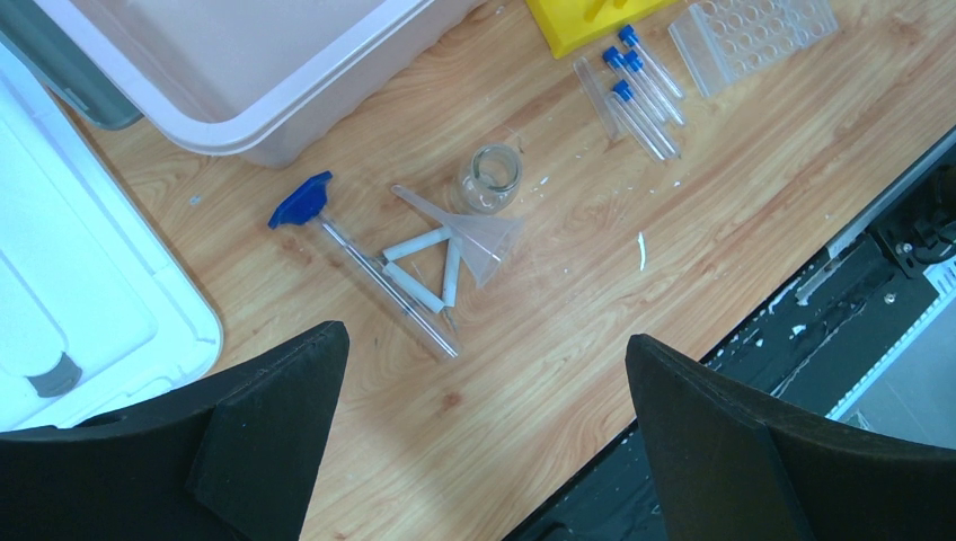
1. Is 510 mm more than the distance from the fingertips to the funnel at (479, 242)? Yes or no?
yes
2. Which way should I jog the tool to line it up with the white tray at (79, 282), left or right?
Left, that's it.
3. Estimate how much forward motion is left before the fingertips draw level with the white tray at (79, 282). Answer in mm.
127 mm ahead.
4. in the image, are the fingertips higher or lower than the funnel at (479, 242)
In the image, the fingertips appear lower than the funnel at (479, 242).
